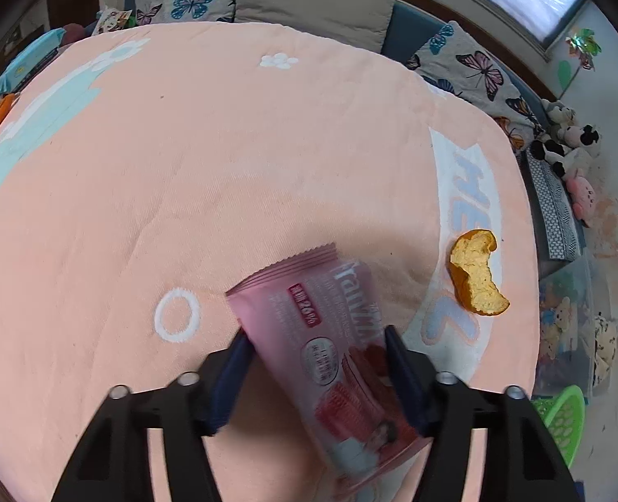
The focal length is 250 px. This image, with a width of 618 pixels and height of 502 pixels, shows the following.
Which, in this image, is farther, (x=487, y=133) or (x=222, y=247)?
(x=487, y=133)

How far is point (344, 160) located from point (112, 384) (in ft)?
0.684

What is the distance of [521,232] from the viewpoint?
0.678ft

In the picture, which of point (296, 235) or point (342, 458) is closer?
point (342, 458)

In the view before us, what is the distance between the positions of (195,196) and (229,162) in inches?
1.31

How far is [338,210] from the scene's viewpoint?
0.523 ft

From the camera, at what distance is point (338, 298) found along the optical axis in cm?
10.8

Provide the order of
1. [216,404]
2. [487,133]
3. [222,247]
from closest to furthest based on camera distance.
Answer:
[216,404]
[222,247]
[487,133]

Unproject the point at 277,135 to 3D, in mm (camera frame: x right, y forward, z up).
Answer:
(-23, 173, 85)

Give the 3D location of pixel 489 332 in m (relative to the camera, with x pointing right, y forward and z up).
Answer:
(0.139, 0.152, -0.061)

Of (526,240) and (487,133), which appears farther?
(487,133)

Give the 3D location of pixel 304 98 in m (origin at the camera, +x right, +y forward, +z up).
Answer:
(-0.005, 0.198, 0.137)

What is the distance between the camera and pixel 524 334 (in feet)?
0.520

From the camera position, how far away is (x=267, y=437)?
4.03 inches

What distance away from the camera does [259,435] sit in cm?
10.2

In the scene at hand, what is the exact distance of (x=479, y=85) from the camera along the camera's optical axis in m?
0.617

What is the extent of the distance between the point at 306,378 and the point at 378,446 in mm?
44

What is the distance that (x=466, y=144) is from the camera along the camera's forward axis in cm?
23.9

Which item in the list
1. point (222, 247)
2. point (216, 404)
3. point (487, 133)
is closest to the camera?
point (216, 404)

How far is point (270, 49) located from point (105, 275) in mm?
288

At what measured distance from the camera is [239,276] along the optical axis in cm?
13.1

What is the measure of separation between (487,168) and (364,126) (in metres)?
0.161

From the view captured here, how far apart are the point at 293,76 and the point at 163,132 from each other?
0.138 m
